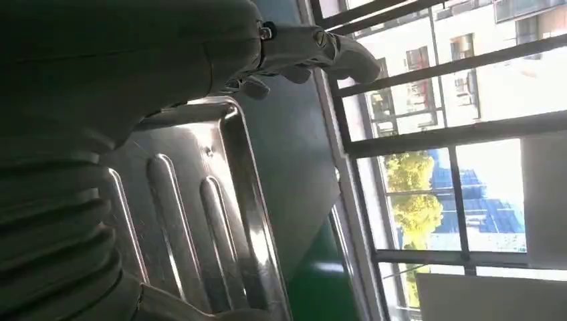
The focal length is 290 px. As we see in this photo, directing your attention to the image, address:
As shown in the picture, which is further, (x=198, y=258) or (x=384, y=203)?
(x=384, y=203)

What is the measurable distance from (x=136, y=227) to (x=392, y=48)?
8.834 ft

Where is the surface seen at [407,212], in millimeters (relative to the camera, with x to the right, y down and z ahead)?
(1038, 440, 2492)

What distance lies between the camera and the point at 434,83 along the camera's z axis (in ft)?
7.659

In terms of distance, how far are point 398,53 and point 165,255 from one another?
8.749 feet

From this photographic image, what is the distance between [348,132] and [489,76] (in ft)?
3.755

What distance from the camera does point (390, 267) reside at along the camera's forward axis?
2.647 m

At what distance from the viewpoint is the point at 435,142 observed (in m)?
2.284

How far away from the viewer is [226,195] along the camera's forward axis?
0.278 m

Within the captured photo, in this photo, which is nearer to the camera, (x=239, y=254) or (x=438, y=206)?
(x=239, y=254)

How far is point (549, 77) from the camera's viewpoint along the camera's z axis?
6.479 feet

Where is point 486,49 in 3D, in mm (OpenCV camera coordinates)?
(1507, -859, 2155)

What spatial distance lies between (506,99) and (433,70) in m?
0.563

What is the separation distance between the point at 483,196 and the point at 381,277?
114.8 cm

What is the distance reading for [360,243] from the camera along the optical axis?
8.411ft

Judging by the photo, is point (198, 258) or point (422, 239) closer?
point (198, 258)

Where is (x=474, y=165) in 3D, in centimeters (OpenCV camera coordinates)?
(143.3, 2.8, 219.0)

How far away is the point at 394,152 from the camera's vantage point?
8.046 ft

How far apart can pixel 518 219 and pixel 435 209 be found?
556 mm

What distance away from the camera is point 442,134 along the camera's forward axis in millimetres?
2254

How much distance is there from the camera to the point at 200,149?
26.2 centimetres
